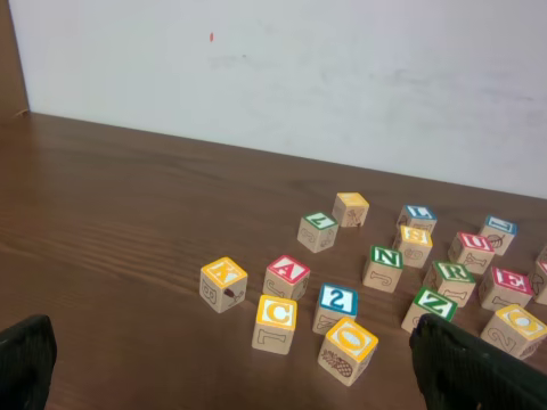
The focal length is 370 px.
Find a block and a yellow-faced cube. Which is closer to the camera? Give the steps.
Block: at (350, 342), depth ≈ 26.5 cm
Yellow-faced cube: at (350, 210), depth ≈ 43.3 cm
Depths: 26.5 < 43.3
Closer: block
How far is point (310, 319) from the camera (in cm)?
31.9
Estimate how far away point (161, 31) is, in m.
0.574
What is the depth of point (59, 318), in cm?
29.8
